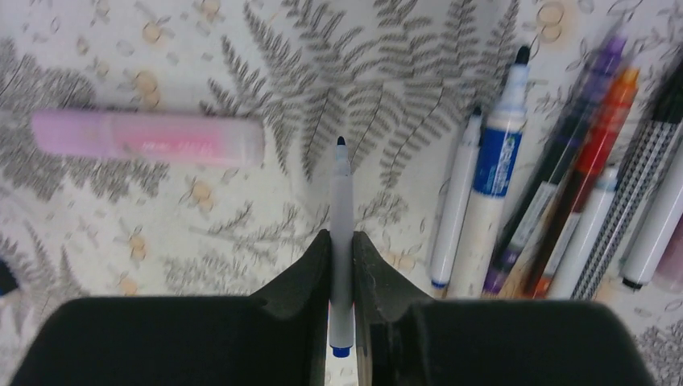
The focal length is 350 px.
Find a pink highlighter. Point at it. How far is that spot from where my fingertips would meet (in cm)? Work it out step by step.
Where the fingertips would meet: pixel (342, 239), depth ≈ 14.9 cm
Pink highlighter: pixel (169, 138), depth ≈ 16.4 cm
Forward = object depth - fingertip depth = 16.4 - 14.9 = 1.5 cm
Right of the fingertips ≈ -8.2 cm
Down from the fingertips ≈ -4.6 cm
Total distance = √(forward² + right² + down²) = √(1.5² + (-8.2)² + (-4.6)²) = 9.5 cm
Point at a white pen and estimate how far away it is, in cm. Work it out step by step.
Pixel: (463, 165)
Edges: (437, 288), (476, 107)
Apparent span = √((476 - 437)² + (288 - 107)²) = 185 px
Physical span ≈ 8.6 cm
Depth = focal length · physical span / apparent span = 350 · 8.6 / 185 = 16.3 cm
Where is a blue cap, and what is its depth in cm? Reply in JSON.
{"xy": [340, 351], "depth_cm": 13.5}
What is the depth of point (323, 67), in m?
0.153
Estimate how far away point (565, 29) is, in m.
0.131
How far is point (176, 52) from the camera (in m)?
0.163
